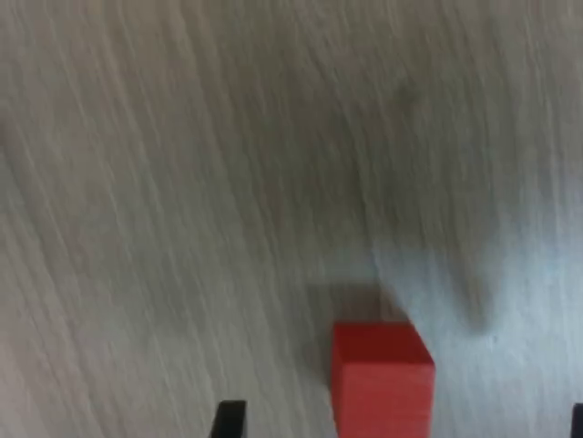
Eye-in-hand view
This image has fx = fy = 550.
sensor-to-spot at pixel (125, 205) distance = 16.5cm
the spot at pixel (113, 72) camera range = 15.4cm
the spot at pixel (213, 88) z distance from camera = 15.5cm
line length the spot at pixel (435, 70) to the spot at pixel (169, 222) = 8.8cm
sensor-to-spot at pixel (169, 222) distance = 16.6cm
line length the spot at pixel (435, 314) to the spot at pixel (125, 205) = 10.1cm
